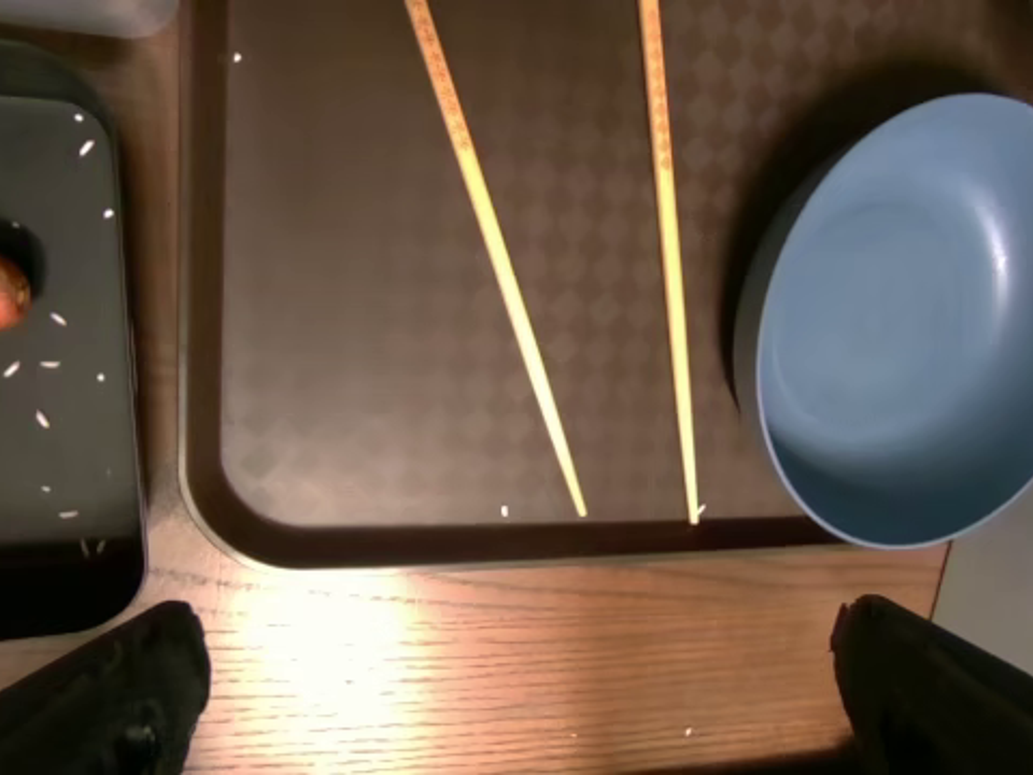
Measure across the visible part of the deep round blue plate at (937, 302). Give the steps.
Actual size ≈ 20.0 cm
Edge pixels: (879, 545), (991, 98)
Size in pixels = √((991 − 879)² + (545 − 98)²) = 461 px
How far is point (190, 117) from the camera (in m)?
0.24
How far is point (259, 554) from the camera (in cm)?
27.8
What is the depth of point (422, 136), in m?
0.27
